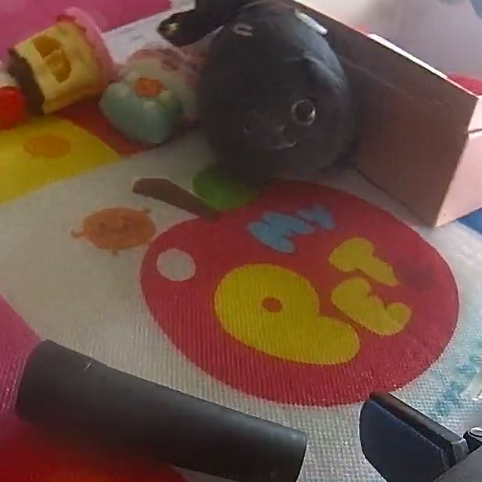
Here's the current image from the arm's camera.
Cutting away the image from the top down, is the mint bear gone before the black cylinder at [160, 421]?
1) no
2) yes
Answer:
2
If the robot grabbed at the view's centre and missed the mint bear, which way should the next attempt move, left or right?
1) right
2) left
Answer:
2
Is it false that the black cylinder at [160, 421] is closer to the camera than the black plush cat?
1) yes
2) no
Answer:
2
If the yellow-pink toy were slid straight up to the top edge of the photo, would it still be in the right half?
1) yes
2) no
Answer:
2
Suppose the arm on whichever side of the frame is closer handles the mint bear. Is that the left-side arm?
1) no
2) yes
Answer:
2
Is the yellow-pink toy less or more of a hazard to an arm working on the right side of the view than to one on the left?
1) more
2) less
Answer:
2
